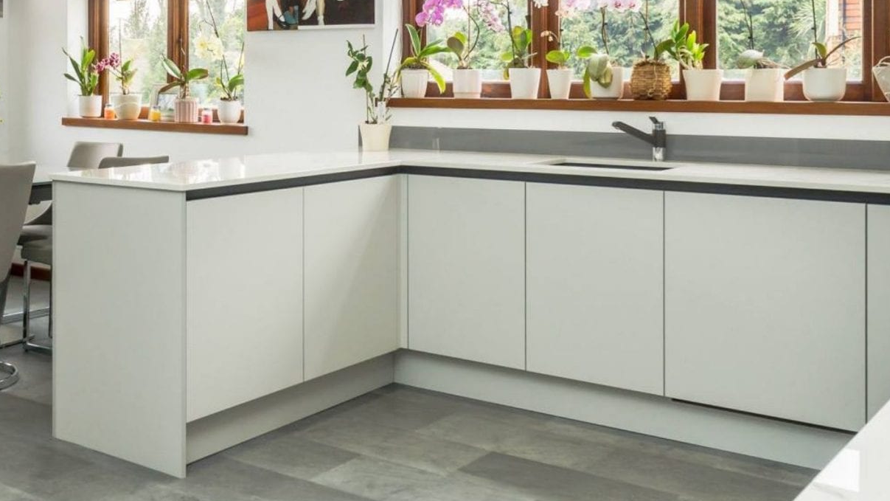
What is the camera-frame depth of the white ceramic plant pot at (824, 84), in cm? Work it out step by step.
Edge pixels: (801, 84), (846, 84)
Physical size parallel to the image plane ~ 17.5 cm
Apparent size = 846 - 801 = 45 px
Focal length ~ 1050 px
Depth = focal length * physical size / apparent size = 1050 * 17.5 / 45 = 408.3 cm
